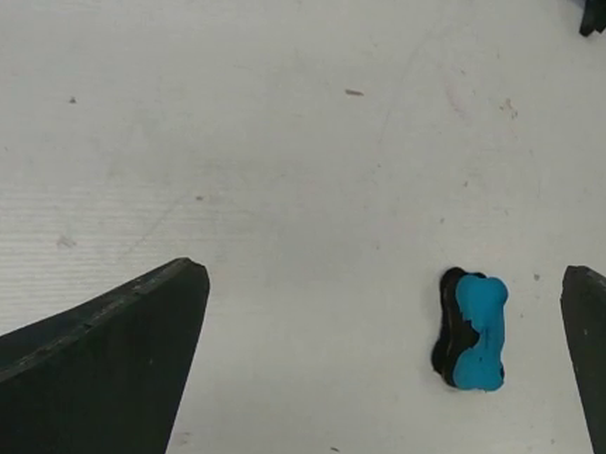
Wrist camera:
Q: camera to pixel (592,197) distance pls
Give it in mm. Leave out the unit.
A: 451
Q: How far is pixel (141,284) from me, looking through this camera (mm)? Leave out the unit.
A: 131
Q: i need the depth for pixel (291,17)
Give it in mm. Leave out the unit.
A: 401
